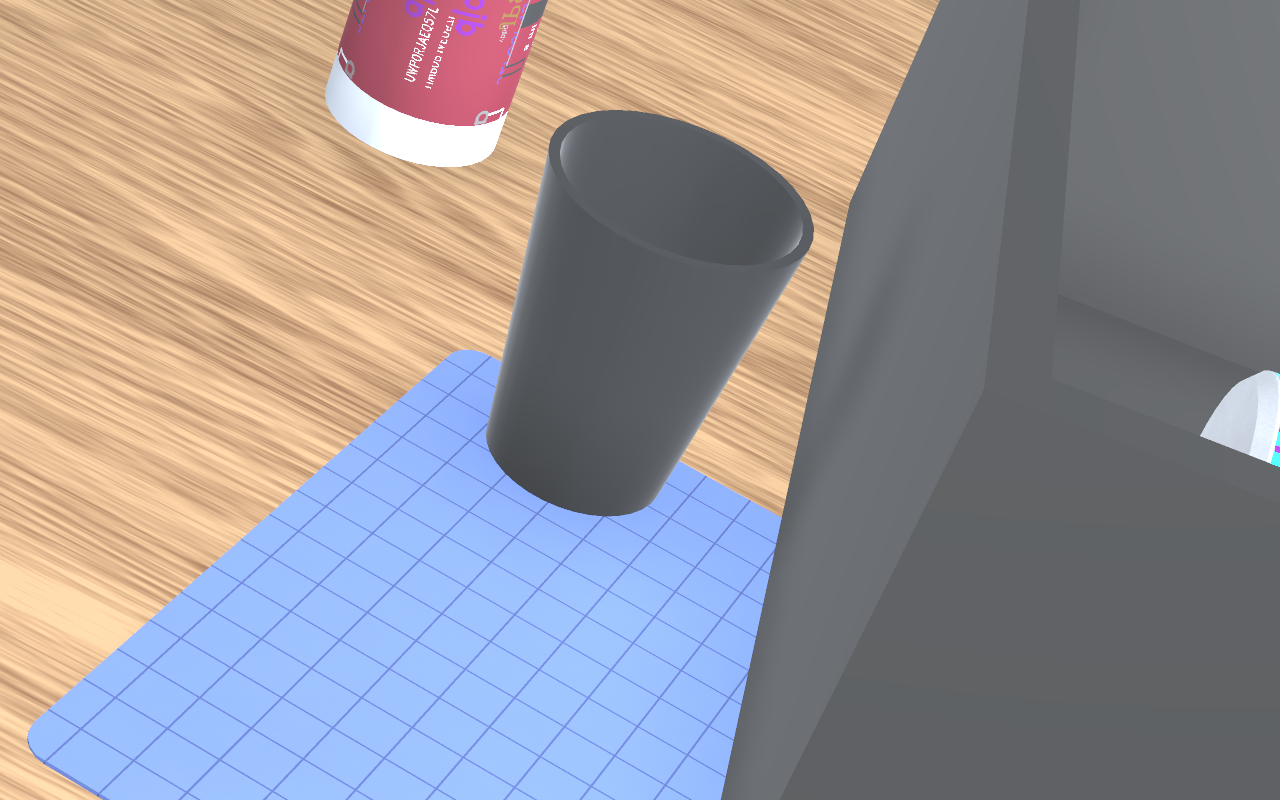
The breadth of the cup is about 61 millimeters.
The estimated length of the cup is 104 millimeters.
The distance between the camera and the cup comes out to 692 millimeters.
